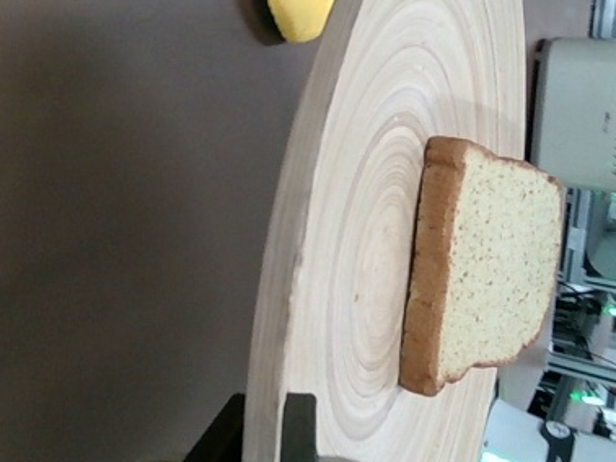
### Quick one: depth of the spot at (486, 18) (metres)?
0.265 m

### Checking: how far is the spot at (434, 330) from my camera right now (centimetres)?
25.7 cm

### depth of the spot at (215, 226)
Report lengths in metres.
0.362 m

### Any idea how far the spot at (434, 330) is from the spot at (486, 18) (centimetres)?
13.3 cm

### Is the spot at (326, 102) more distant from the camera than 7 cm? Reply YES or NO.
YES

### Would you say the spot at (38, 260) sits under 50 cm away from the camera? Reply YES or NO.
YES

